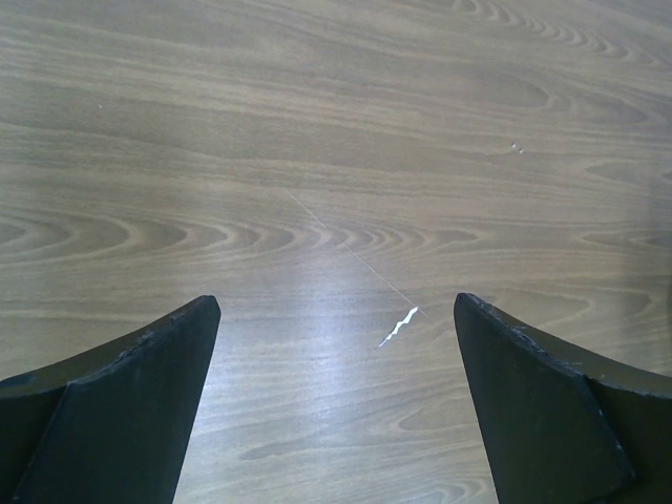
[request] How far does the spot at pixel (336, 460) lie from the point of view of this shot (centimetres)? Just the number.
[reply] 33.0
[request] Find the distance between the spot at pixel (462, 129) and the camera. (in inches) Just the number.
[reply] 14.6
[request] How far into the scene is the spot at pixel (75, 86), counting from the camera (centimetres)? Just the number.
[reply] 25.4
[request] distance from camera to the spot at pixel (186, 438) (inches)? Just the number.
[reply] 4.6
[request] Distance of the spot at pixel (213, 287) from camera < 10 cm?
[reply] no
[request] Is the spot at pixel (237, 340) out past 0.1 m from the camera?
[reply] yes
